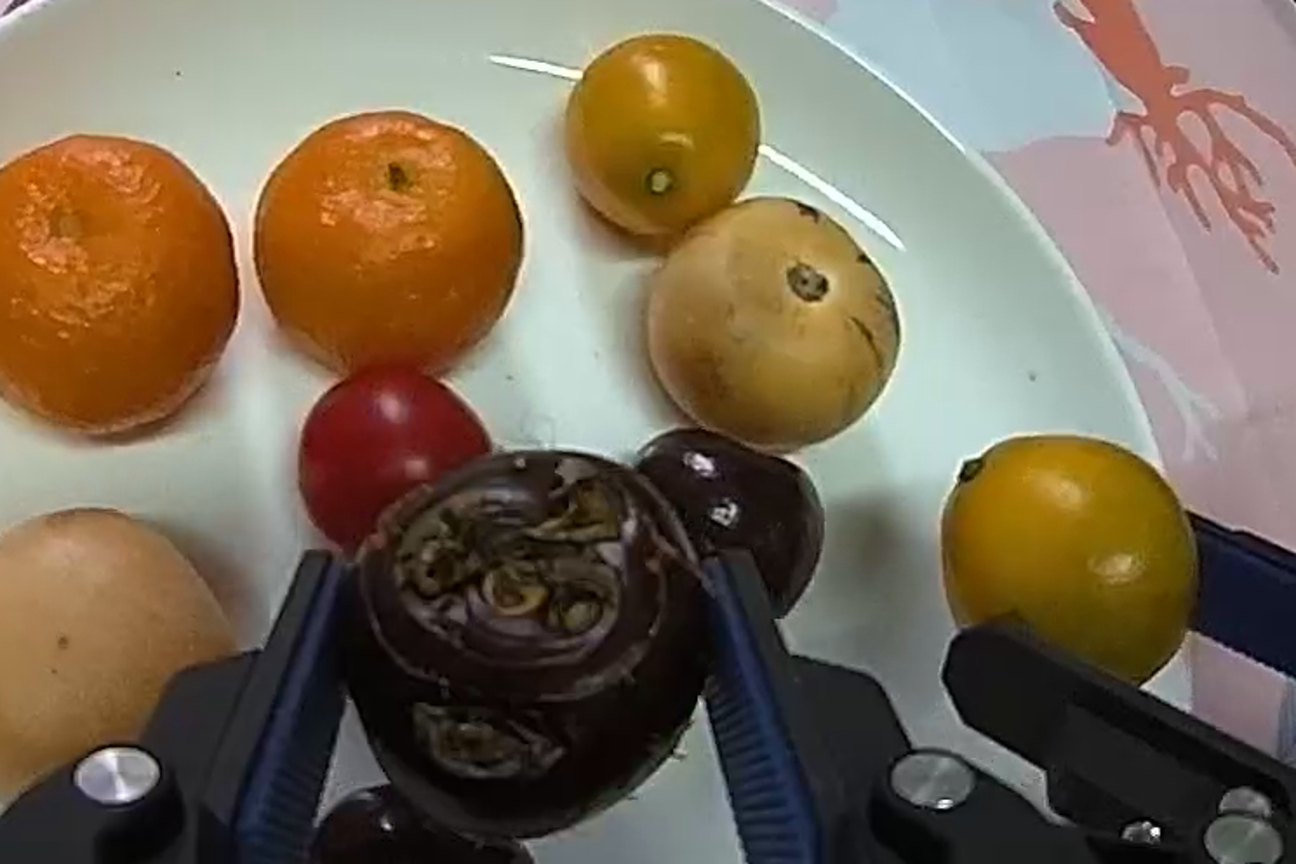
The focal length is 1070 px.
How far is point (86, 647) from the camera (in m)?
0.125
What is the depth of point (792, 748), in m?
0.084
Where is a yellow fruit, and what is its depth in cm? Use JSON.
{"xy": [661, 131], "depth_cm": 19.0}
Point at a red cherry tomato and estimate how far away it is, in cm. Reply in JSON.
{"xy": [392, 442], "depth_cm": 15.5}
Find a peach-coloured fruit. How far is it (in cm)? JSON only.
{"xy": [66, 651], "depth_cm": 12.4}
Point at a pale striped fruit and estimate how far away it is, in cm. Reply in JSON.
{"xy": [774, 320], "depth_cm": 17.7}
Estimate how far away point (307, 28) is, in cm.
20.4
